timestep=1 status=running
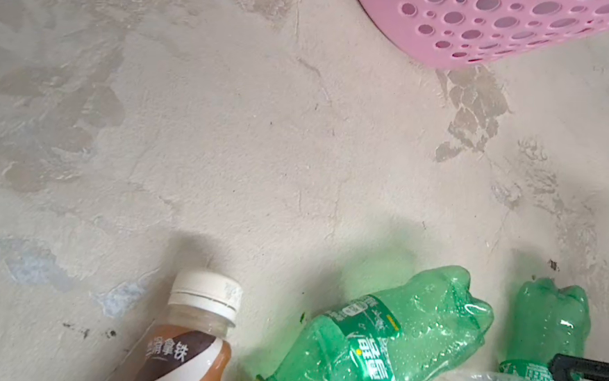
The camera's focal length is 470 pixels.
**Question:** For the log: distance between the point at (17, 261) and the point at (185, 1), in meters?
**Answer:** around 0.142 m

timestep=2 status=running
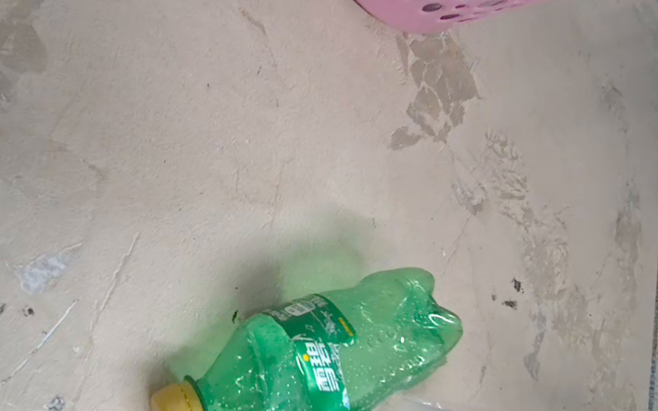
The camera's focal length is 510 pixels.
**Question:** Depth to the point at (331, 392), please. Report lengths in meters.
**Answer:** around 0.220 m

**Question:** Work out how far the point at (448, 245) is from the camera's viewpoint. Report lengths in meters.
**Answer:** around 0.392 m

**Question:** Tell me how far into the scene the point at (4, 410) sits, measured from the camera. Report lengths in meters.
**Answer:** around 0.170 m

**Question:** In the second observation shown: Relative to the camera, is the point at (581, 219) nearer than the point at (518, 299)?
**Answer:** no

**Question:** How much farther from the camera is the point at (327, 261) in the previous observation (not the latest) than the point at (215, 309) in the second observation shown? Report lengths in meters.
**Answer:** 0.052 m

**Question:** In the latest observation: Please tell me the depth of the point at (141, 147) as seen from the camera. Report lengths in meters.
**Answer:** around 0.223 m

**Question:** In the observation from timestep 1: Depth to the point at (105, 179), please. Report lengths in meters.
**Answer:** around 0.238 m

